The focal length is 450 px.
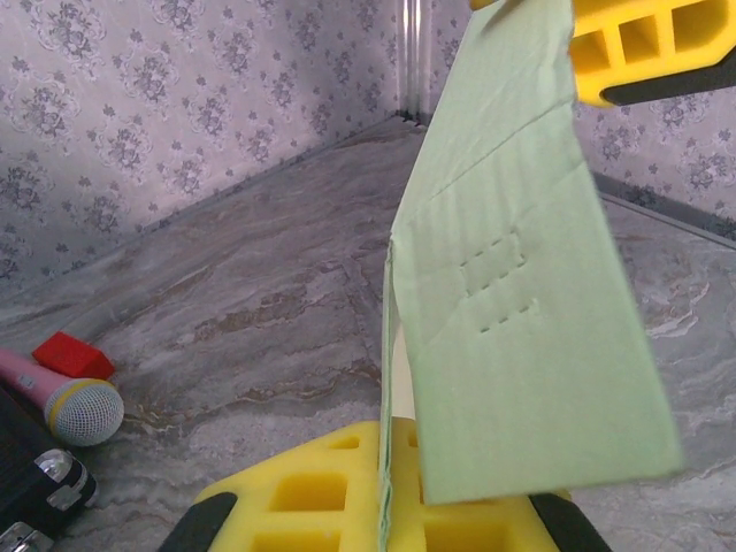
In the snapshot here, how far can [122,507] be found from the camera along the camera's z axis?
0.33 meters

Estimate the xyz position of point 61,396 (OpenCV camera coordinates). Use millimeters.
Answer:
(-240, 92, 343)

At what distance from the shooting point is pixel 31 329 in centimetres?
46.4

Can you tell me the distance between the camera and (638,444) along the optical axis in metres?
0.04

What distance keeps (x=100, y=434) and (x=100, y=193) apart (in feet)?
1.04

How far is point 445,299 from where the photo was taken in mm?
64

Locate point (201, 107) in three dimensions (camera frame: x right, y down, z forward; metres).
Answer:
(-0.222, -0.219, 0.580)

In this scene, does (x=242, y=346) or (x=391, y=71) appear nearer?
(x=242, y=346)

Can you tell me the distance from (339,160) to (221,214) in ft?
0.65

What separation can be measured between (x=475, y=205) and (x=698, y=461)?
0.38 meters

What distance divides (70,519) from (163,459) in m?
0.07

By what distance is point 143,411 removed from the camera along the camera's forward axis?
38.5cm

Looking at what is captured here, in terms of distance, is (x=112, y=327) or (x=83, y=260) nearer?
(x=112, y=327)

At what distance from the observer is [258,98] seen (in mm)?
631

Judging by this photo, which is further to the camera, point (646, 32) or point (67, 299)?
point (67, 299)

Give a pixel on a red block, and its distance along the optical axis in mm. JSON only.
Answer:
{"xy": [71, 354], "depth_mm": 397}

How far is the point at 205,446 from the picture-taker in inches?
14.13

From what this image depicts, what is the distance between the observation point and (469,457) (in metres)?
0.06
